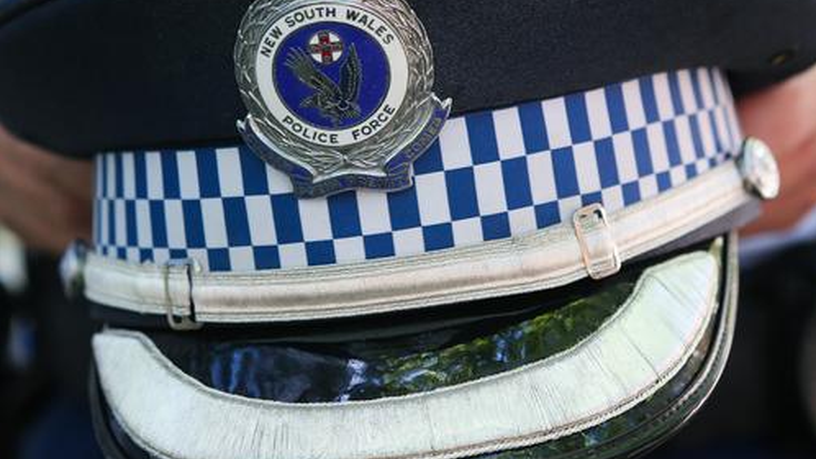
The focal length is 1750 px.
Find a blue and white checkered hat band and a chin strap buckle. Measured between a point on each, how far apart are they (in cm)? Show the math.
Blue and white checkered hat band: pixel (444, 187), depth: about 47.4 cm
Chin strap buckle: pixel (597, 241), depth: about 47.3 cm
Gap in the image plane: about 4.4 cm
Depth gap = 47.4 - 47.3 = 0.1 cm
Total distance = sqrt(gap in the image plane^2 + depth gap^2) = sqrt(4.4^2 + 0.1^2) = 4.4 cm
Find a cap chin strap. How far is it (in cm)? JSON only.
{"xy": [423, 271], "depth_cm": 46.9}
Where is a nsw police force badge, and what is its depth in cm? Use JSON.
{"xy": [336, 79], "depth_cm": 45.7}
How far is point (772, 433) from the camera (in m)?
0.606
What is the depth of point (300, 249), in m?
0.478
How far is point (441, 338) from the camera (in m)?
0.477
